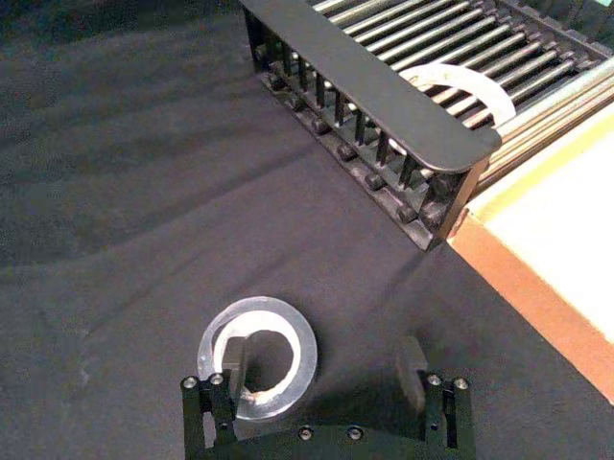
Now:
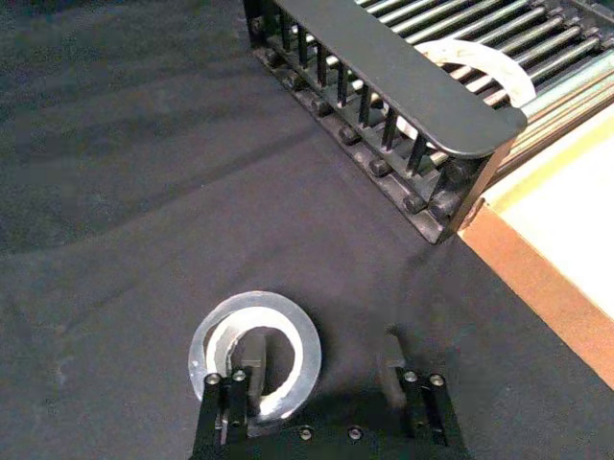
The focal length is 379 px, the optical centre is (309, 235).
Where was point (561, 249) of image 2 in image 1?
[542, 254]
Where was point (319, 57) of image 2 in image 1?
[318, 81]
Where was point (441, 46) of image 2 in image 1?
[429, 70]
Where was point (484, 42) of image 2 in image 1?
[468, 66]
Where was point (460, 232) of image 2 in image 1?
[448, 239]
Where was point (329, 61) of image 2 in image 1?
[327, 85]
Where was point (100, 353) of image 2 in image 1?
[120, 353]
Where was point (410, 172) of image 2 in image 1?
[402, 185]
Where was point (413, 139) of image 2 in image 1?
[404, 155]
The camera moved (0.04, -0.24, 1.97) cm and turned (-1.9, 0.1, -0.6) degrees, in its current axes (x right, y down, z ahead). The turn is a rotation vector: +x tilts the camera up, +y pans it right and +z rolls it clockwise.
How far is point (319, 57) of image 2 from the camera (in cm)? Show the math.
Match in image 1: (318, 81)
Lens distortion: small
With the camera's turn undone = (318, 81) rotated by (1.9, -0.1, 0.6) degrees = (319, 66)
Disparity in y = 66 - 57 = 9 px, too small to triangulate
Estimated depth ≈ 24.0 cm
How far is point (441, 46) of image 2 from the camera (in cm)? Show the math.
Match in image 1: (429, 70)
Lens distortion: small
With the camera's turn undone = (429, 70) rotated by (1.9, -0.1, 0.6) degrees = (432, 56)
Disparity in y = 56 - 46 = 10 px
Pixels from centre = 56 - 235 = -179 px
Depth = (focal length · move down - pixels from centre · move ahead) / disparity = (379 · (-0.24) - (-179) · 1.97) / 10 = (-90.96 - (-352.63)) / 10 = 261.67 / 10 = 26.2 cm
